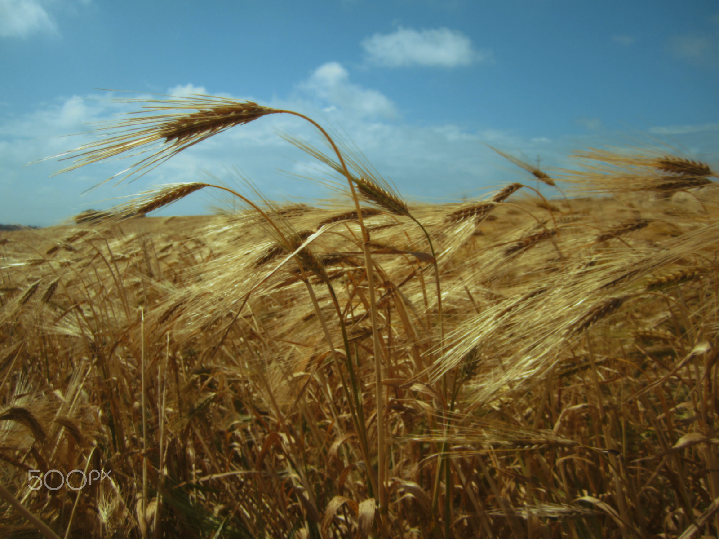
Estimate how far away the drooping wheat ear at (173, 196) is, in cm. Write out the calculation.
Edge pixels: (133, 211), (203, 182)
Real size ≈ 7.4 cm
Size in pixels = √((203 - 133)² + (211 - 182)²) = 76 px
Focal length ≈ 600 px
Depth = focal length × real size / size in pixels = 600 × 7.4 / 76 = 58.4 cm
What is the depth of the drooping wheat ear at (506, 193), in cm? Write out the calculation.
Edge pixels: (493, 201), (518, 183)
Real size ≈ 3.8 cm
Size in pixels = √((518 - 493)² + (201 - 183)²) = 31 px
Depth = focal length × real size / size in pixels = 600 × 3.8 / 31 = 73.5 cm
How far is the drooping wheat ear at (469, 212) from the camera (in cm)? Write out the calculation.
Edge pixels: (444, 222), (495, 205)
Real size ≈ 5.6 cm
Size in pixels = √((495 - 444)² + (222 - 205)²) = 54 px
Depth = focal length × real size / size in pixels = 600 × 5.6 / 54 = 62.2 cm
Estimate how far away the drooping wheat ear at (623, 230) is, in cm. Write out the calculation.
Edge pixels: (596, 238), (651, 219)
Real size ≈ 7.1 cm
Size in pixels = √((651 - 596)² + (238 - 219)²) = 58 px
Depth = focal length × real size / size in pixels = 600 × 7.1 / 58 = 73.4 cm
